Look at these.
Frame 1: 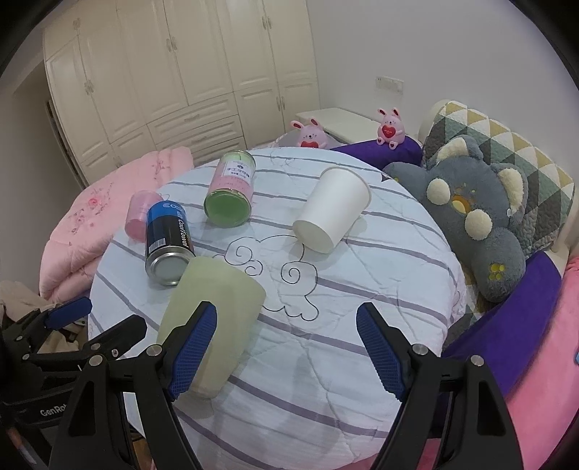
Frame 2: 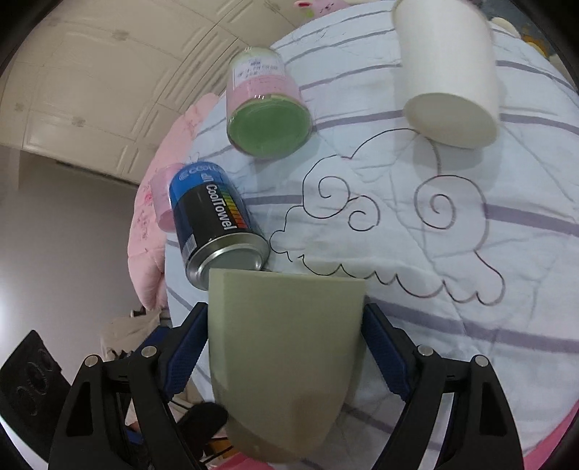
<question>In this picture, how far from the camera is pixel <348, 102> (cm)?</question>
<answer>Approx. 14.4cm.</answer>
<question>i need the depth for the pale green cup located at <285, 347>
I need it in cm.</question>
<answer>Approx. 8.5cm.</answer>
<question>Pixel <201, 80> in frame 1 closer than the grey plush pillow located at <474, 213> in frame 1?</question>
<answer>No.</answer>
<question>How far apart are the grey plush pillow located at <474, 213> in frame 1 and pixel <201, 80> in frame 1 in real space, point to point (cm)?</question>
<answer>Approx. 197.1cm.</answer>
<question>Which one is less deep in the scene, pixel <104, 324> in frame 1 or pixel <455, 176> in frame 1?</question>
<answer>Pixel <104, 324> in frame 1.</answer>
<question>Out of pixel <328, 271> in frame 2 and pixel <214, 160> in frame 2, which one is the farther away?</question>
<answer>Pixel <214, 160> in frame 2.</answer>
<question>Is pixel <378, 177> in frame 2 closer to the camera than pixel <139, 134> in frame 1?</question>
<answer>Yes.</answer>
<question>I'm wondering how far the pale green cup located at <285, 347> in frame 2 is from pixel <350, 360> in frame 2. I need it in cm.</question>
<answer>Approx. 3.7cm.</answer>
